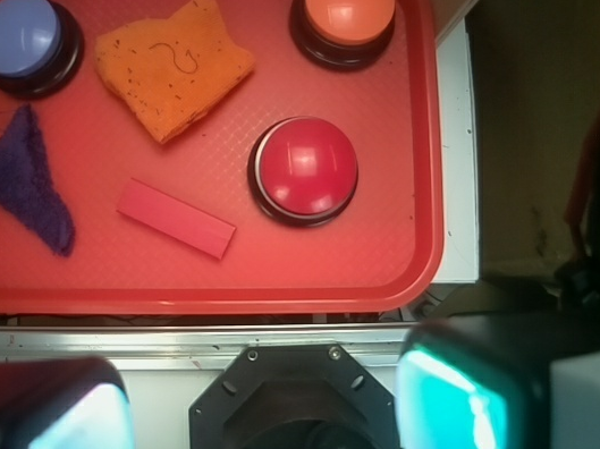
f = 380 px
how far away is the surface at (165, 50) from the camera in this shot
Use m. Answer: 0.259 m.
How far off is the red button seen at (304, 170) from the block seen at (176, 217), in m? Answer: Around 0.098 m, point to point.
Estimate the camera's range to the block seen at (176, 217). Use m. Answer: 0.266 m.
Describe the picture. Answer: A robot gripper is over a red tray holding blue, orange and red dome buttons, an orange cloth, a purple cloth and a red block.
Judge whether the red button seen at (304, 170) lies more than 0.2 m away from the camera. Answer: yep
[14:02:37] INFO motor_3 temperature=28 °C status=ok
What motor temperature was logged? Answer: 28 °C
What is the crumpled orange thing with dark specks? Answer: an orange cloth
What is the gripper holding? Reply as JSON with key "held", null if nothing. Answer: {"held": null}
